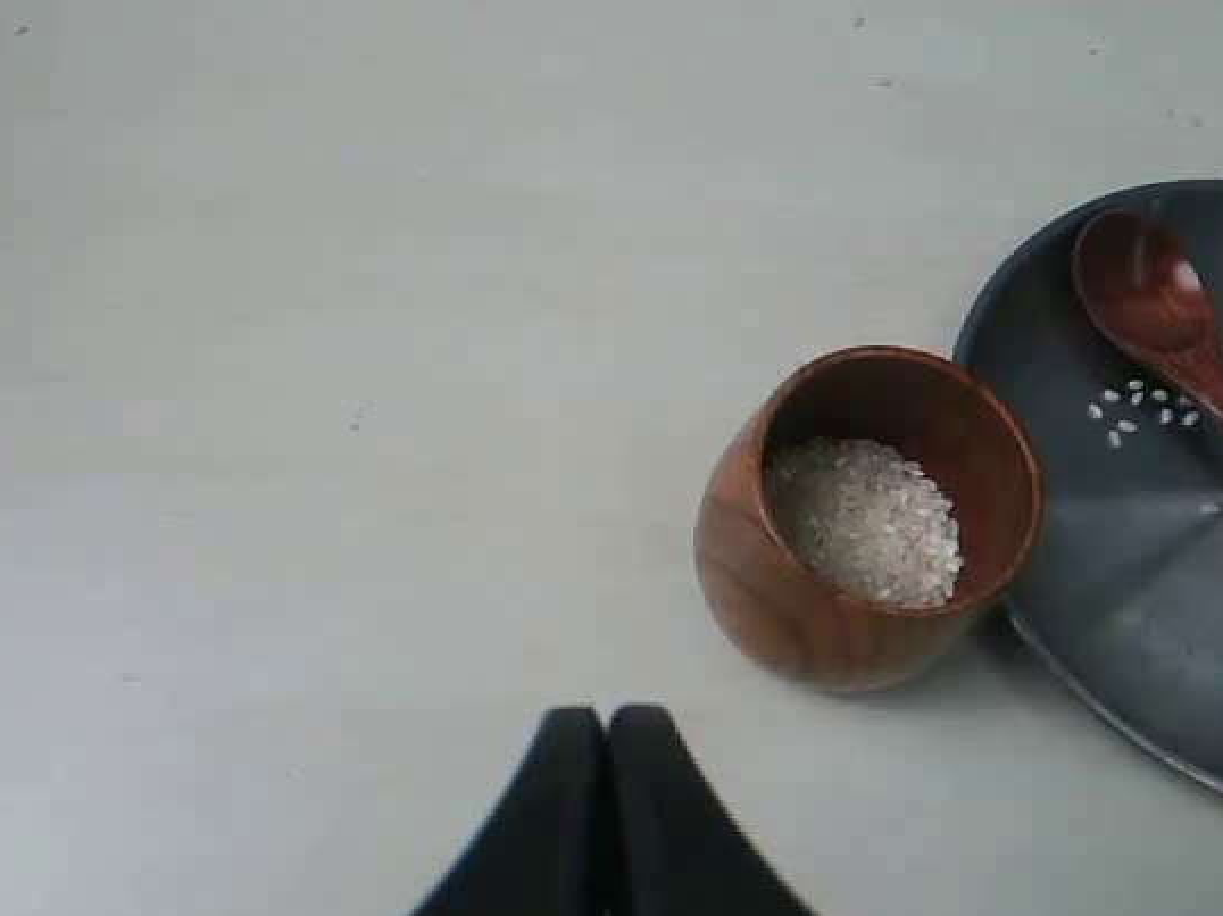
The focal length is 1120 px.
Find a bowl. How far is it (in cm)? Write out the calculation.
Pixel: (839, 642)
Endpoints: (737, 646), (991, 392)
Size in the image = √((991 - 737)² + (646 - 392)²) = 359 px
Physical size ≈ 8.7 cm
Depth = focal length · physical size / size in the image = 1120 · 8.7 / 359 = 27.1 cm
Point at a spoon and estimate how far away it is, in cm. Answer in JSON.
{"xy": [1137, 285], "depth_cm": 35.9}
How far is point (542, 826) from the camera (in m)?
0.09
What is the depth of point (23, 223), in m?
0.35
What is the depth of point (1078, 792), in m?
0.30
